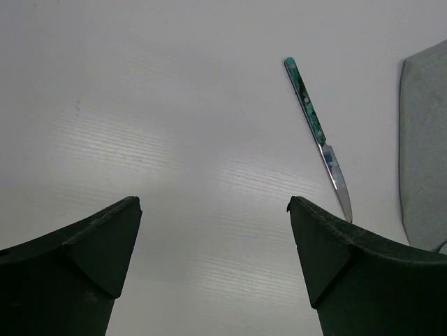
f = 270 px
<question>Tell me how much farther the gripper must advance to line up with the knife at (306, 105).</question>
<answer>19.9 centimetres.</answer>
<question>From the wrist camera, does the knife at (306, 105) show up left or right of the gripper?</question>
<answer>Right.</answer>
